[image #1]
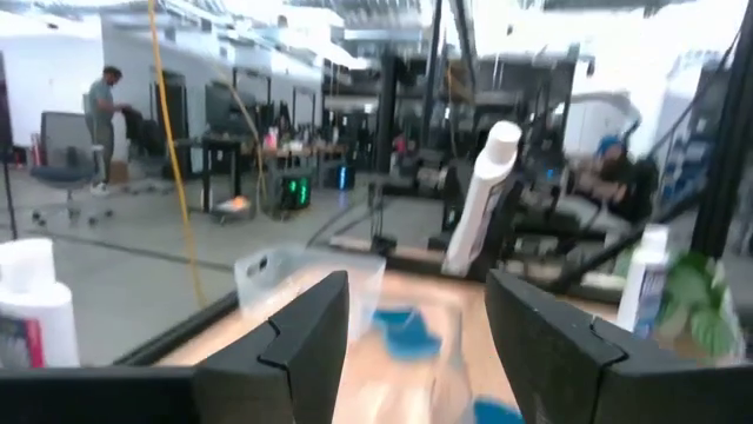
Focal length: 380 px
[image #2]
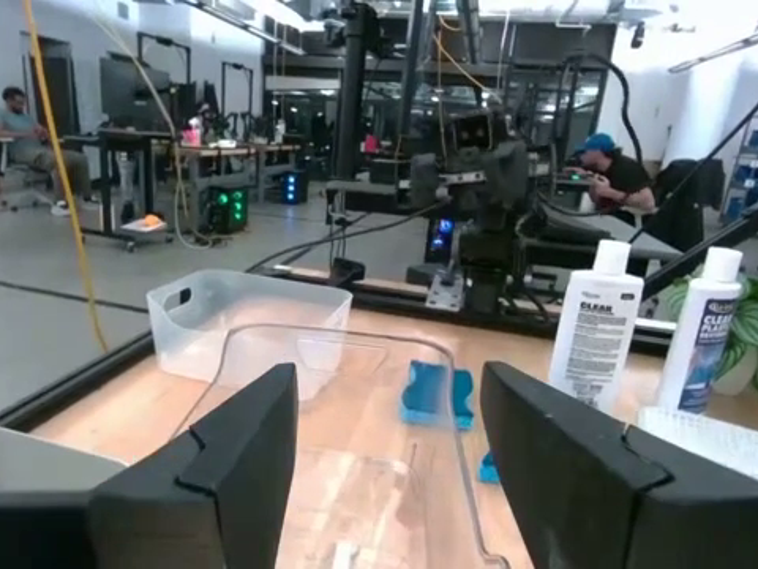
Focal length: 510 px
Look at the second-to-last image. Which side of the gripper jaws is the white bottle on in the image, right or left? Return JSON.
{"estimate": "right"}
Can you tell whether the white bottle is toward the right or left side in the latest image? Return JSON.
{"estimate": "right"}
